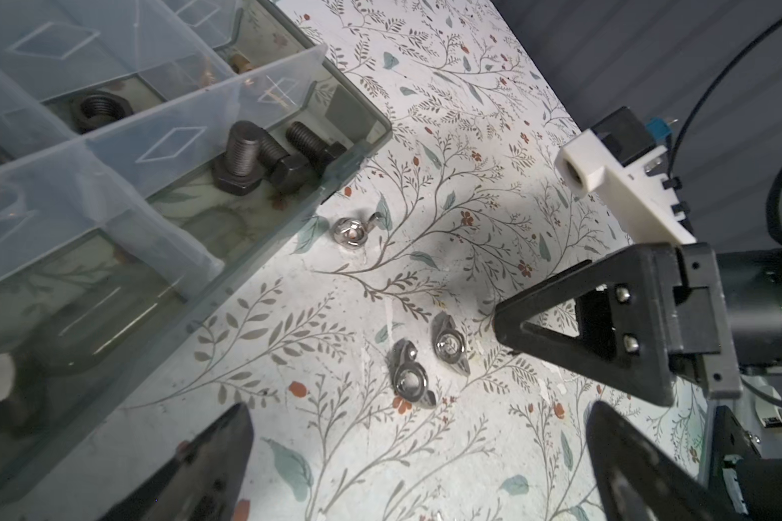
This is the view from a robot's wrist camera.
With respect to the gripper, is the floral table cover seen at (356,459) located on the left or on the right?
Left.
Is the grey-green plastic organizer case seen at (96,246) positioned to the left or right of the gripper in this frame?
Left.
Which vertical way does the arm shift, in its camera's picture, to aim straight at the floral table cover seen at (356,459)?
Down.
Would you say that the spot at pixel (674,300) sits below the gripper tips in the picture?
No.
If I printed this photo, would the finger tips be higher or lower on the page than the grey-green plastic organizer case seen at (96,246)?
Lower.
